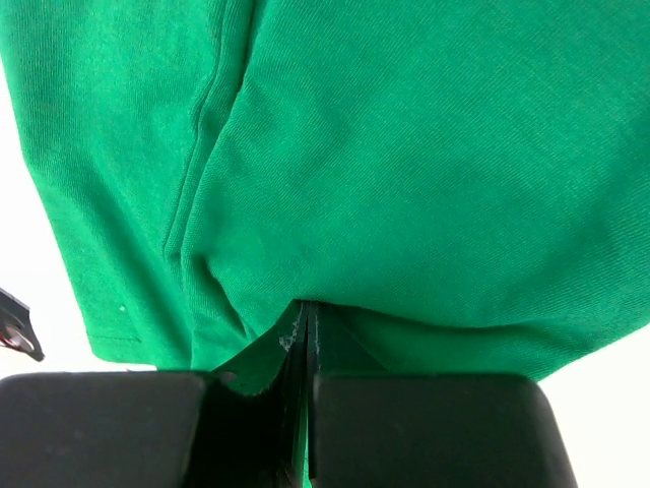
How far into the scene is the surface at column 526, row 284, counting from the camera, in cm? Number only. Answer: 10.4
Compute the depth difference, the green cloth at pixel column 308, row 269 minus the surface at column 510, row 390. (Unit: cm) Number only. Answer: 9.2
Compute the norm of the vector from the surface at column 119, row 287 to the green cloth at pixel column 308, row 269. (Unit: cm) Number only. Answer: 10.1
